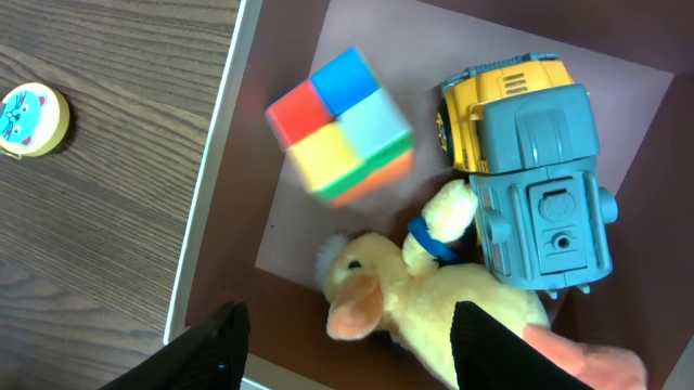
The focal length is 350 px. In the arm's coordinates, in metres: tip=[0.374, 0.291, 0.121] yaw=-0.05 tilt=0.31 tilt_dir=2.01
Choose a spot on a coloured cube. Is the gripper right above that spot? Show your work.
Coloured cube: pixel (338, 122)
Where the gripper would land: (374, 218)
Error right in the image ~ -0.014 m
Error up in the image ~ 0.055 m
Image right, in the arm's axes = (cos(yaw), sin(yaw)) = (cos(-0.05), sin(-0.05)) = (0.999, -0.050)
Image up, in the arm's axes = (-sin(yaw), cos(yaw)) = (0.050, 0.999)
Move = error right * image right + error up * image up = -0.014 * (0.999, -0.050) + 0.055 * (0.050, 0.999) = (-0.011, 0.056) m
Target = tip + move = (0.374, 0.291) + (-0.011, 0.056) = (0.363, 0.347) m
Length of the move = sqrt((-0.011)**2 + 0.056**2) = 0.057 m
Lined up (within 0.02 m)? 0.057 >= 0.02, so no
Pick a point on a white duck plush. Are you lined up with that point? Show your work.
White duck plush: pixel (388, 290)
Where the gripper would land: (374, 218)
Error right in the image ~ 0.010 m
Error up in the image ~ -0.024 m
Image right, in the arm's axes = (cos(yaw), sin(yaw)) = (cos(-0.05), sin(-0.05)) = (0.999, -0.050)
Image up, in the arm's axes = (-sin(yaw), cos(yaw)) = (0.050, 0.999)
Move = error right * image right + error up * image up = 0.010 * (0.999, -0.050) + (-0.024) * (0.050, 0.999) = (0.009, -0.024) m
Target = tip + move = (0.374, 0.291) + (0.009, -0.024) = (0.383, 0.267) m
Length of the move = sqrt(0.009**2 + (-0.024)**2) = 0.026 m
Lined up (within 0.02 m)? 0.026 >= 0.02, so no
